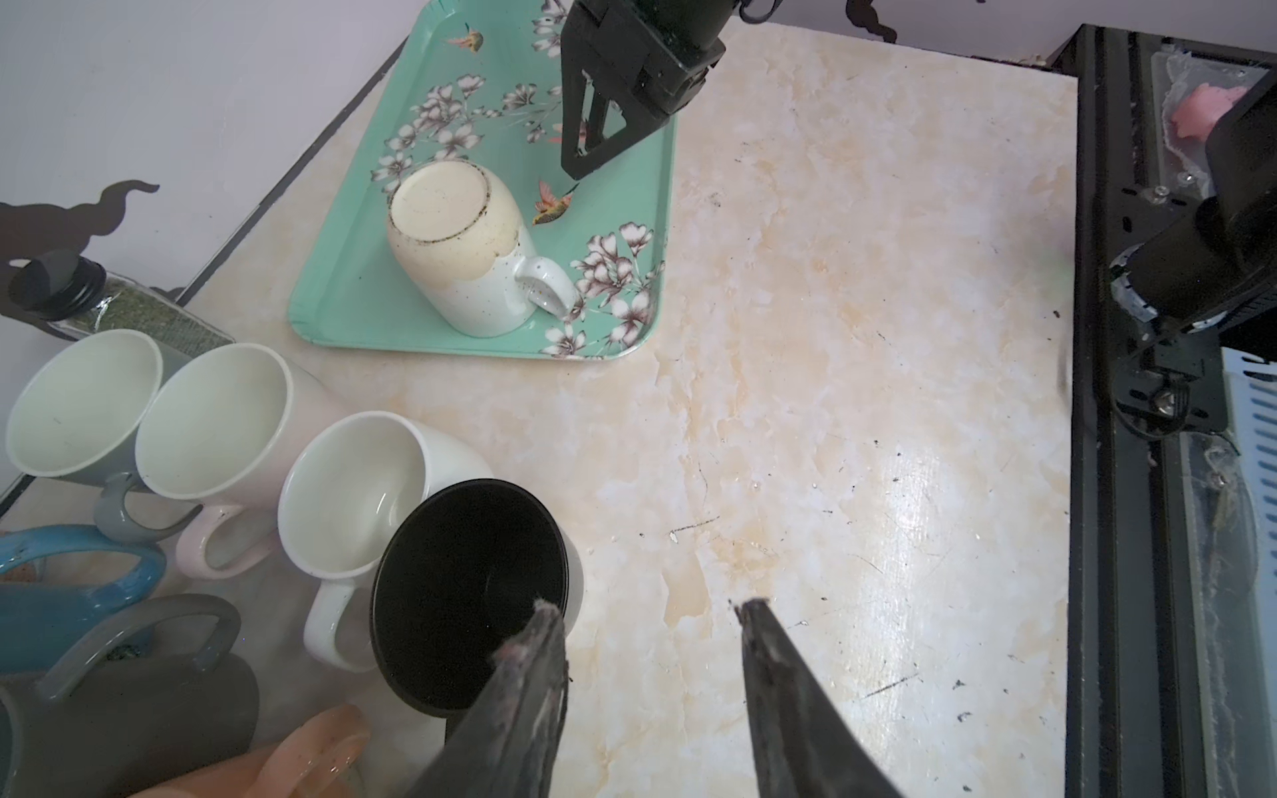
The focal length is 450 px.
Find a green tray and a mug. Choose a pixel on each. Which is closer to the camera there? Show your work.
Green tray: pixel (485, 45), depth ≈ 50.4 cm
Mug: pixel (459, 234), depth ≈ 28.0 cm
Depths: 28.0 < 50.4
Answer: mug
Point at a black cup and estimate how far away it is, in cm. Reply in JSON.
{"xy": [481, 555], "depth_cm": 27.1}
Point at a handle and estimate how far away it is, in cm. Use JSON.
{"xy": [140, 616], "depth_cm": 20.9}
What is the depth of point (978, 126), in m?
0.421
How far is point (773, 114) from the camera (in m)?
0.443
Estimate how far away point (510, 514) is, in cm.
24.9
